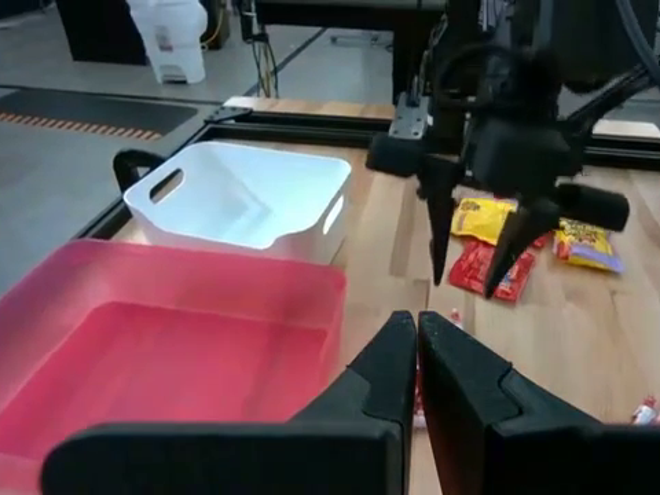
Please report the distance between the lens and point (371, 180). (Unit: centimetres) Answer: 60.3 centimeters
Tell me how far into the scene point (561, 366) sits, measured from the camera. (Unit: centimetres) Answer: 35.0 centimeters
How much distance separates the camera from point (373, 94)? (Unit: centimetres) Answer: 311.6 centimeters
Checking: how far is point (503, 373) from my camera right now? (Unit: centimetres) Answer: 6.9 centimeters
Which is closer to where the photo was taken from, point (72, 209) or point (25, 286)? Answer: Point (25, 286)
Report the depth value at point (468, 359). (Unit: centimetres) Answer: 7.5 centimeters
